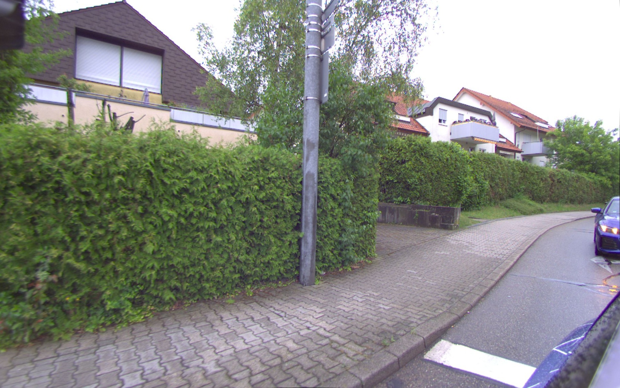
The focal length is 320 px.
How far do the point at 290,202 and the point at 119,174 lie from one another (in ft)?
7.61

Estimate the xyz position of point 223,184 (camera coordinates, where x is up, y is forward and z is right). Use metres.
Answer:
(0.07, 3.98, -1.02)

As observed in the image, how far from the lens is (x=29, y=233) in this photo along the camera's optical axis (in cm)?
289

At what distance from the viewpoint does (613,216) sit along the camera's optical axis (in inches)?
305

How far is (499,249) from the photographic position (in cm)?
798

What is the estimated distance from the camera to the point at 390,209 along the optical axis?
13.5m

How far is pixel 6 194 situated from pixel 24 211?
7.6 inches

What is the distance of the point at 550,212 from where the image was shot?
2120 cm

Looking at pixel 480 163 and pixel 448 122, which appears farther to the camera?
pixel 448 122

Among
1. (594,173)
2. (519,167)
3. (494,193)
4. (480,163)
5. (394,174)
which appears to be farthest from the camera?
(594,173)

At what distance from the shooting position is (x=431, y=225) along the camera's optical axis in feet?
38.6

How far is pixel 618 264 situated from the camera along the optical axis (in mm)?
6795

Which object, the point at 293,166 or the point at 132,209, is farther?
the point at 293,166

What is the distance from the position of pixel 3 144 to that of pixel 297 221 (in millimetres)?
3465

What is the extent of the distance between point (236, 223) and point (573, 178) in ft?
109

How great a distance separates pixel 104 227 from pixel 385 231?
339 inches

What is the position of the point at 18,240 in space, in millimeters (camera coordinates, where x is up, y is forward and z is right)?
(-422, 2825, -2530)

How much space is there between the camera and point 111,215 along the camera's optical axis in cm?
325

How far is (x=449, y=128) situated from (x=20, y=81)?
29478 millimetres

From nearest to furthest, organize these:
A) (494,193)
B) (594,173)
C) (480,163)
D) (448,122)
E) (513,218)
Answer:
(513,218), (480,163), (494,193), (448,122), (594,173)

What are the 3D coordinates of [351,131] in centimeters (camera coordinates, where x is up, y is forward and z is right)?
(117, 658, 93)

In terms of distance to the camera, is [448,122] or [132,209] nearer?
[132,209]

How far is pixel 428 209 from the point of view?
12.0 meters
